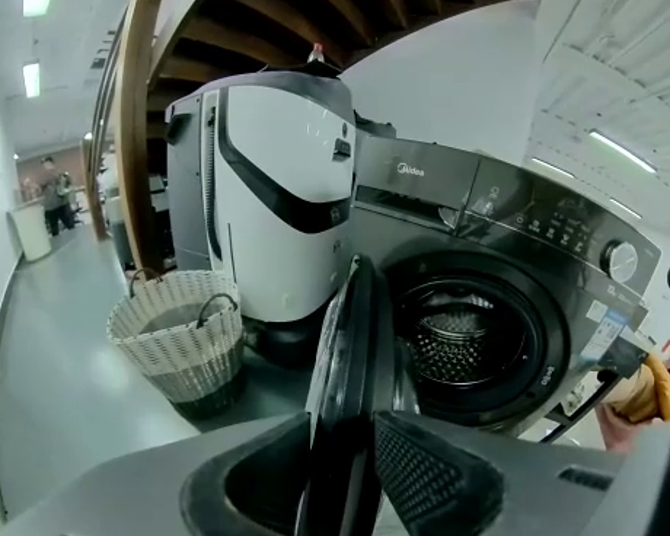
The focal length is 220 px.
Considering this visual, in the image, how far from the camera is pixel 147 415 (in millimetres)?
565

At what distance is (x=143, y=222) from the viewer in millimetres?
1068

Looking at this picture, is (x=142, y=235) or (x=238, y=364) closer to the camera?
(x=238, y=364)

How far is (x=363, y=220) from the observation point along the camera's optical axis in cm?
43.0

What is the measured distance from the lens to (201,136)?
60.8 cm

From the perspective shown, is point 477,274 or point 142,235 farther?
point 142,235

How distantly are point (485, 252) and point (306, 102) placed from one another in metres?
0.592

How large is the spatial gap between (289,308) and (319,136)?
57.3 cm

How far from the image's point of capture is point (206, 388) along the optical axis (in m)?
0.563

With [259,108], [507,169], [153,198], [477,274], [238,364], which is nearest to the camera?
[507,169]

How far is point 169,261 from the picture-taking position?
1418 millimetres

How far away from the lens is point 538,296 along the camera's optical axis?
0.294m

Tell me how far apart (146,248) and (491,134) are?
239.3 cm

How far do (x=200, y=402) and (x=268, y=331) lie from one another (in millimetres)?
357

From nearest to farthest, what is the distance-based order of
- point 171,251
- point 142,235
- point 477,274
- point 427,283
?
1. point 477,274
2. point 427,283
3. point 142,235
4. point 171,251

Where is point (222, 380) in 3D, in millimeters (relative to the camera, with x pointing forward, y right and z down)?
(599, -366, 350)

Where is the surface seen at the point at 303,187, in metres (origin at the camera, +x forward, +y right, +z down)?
(0.653, -0.093, -0.244)

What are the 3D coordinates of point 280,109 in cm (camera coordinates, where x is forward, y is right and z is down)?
(54.7, -14.8, -43.7)

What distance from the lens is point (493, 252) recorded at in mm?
316

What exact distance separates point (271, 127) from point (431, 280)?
0.572m

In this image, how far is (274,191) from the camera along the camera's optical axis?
62.4cm

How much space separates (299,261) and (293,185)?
0.238 metres
